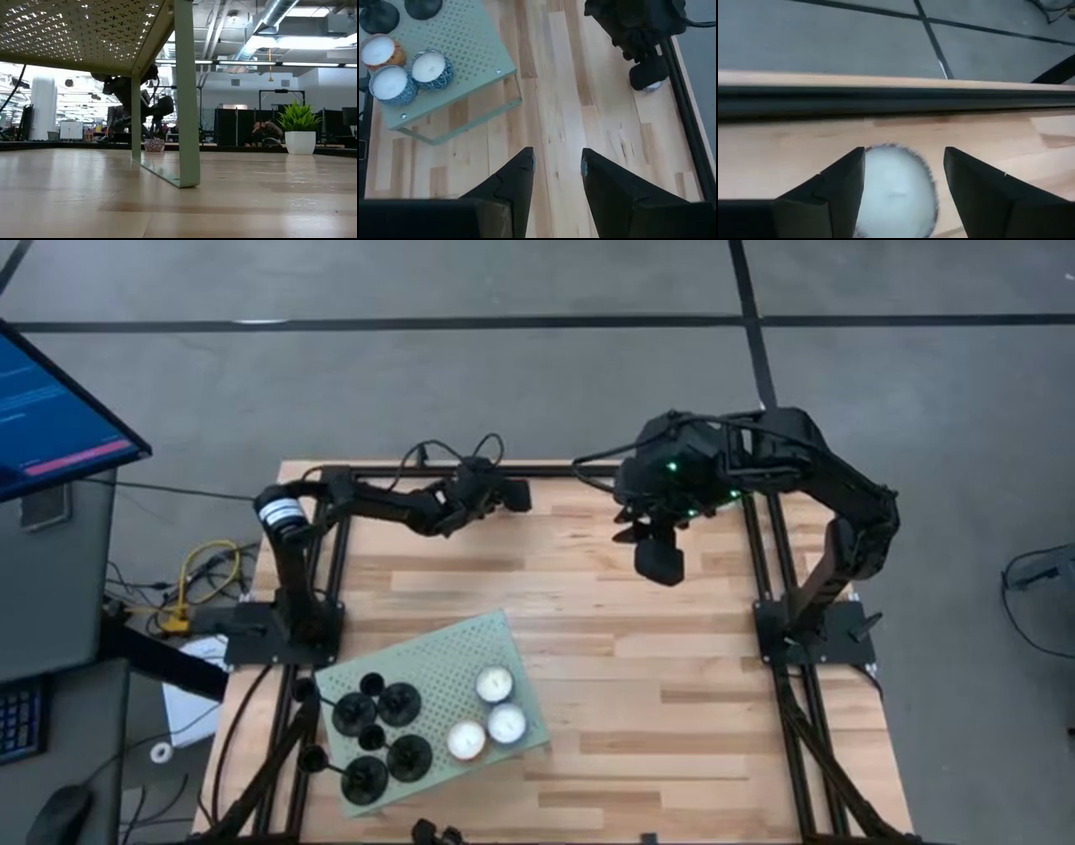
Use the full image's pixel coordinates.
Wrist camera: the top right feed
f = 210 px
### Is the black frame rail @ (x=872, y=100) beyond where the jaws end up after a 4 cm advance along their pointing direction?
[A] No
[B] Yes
[B] Yes

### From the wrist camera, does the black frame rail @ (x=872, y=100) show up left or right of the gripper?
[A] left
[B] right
[A] left

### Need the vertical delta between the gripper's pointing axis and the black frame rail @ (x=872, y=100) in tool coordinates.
up: 1 cm

